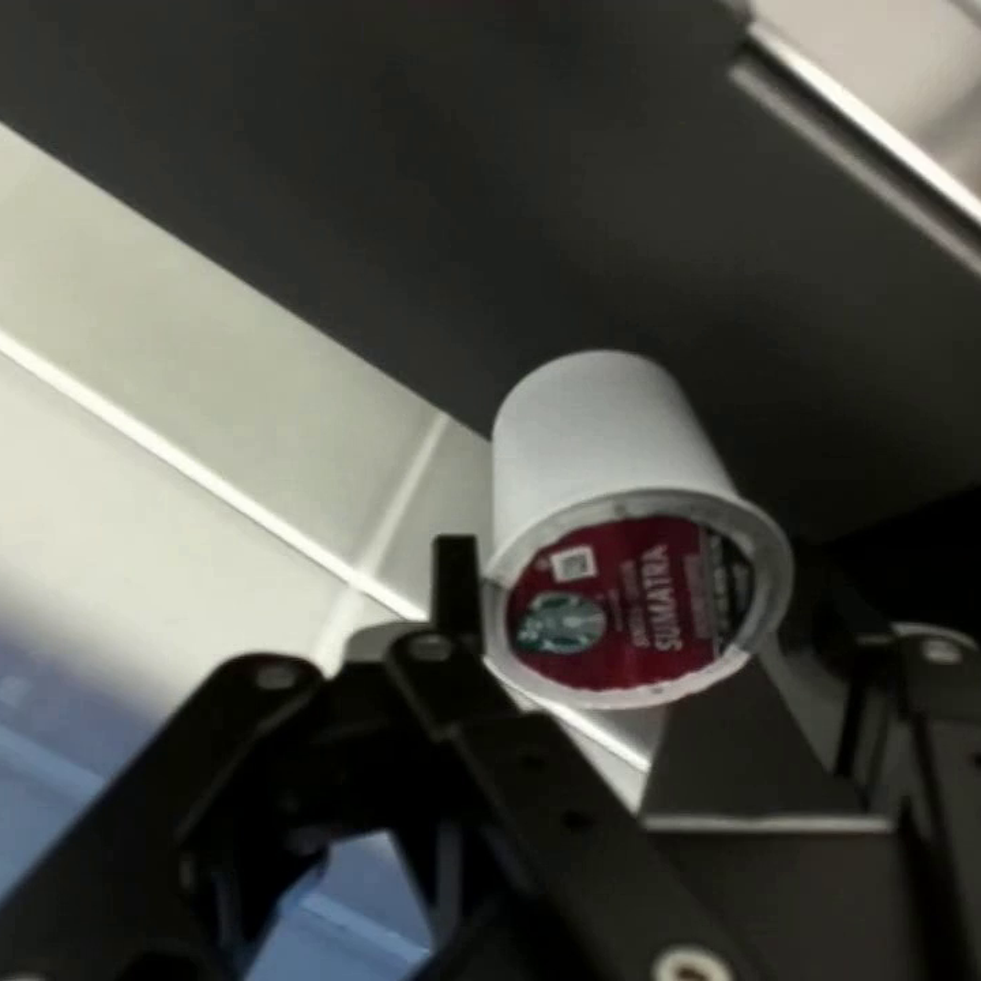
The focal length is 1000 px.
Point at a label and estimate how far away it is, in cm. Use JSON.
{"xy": [631, 594], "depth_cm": 15.5}
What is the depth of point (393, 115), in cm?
17.0
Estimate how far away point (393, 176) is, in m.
0.18
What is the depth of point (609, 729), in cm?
40.0
